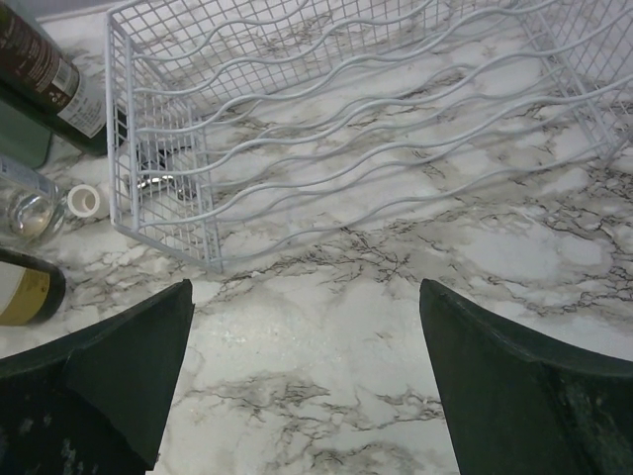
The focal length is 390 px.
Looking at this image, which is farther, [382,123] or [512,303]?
[382,123]

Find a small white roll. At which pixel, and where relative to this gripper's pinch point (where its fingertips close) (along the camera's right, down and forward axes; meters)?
(85, 201), offset (-0.240, -0.060, 0.254)

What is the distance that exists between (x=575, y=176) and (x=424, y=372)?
0.707 feet

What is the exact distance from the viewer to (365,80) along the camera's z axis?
41.8 cm

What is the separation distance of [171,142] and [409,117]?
0.864ft

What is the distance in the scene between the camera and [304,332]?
351 mm

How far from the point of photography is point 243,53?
1.546ft

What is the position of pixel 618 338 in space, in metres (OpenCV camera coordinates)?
(0.229, 0.075, 0.293)

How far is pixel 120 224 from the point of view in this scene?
0.259 metres

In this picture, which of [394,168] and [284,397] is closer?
[284,397]

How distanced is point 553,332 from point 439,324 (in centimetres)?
23.7

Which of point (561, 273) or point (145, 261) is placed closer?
point (561, 273)

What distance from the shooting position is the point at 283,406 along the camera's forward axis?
1.103ft

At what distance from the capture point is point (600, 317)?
30.0 cm

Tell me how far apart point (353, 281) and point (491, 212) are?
0.138m

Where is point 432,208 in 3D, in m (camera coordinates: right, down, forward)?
(0.105, -0.030, 0.358)

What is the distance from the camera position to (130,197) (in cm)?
28.4

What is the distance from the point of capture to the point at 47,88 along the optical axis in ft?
1.230
